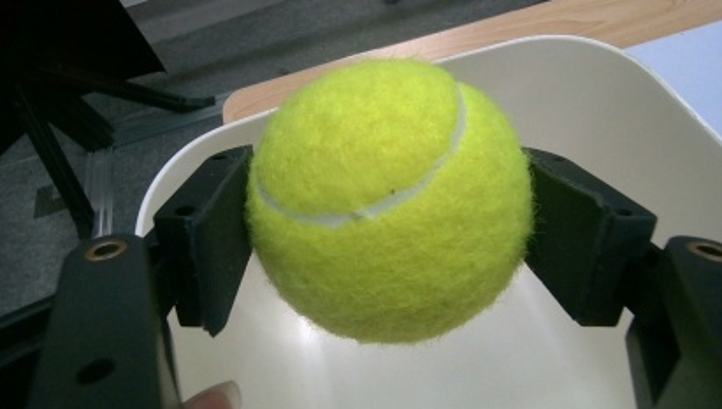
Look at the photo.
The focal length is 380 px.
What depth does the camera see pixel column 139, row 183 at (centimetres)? Estimated at 112.4 cm.
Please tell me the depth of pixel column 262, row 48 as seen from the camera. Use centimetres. Close to 133.3 cm.
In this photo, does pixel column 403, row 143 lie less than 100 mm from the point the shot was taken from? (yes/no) Yes.
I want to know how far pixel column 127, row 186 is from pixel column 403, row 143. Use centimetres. approx 126.3 cm
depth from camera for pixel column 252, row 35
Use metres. Roughly 1.365 m.
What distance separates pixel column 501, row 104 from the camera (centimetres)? 16.4 cm from the camera.
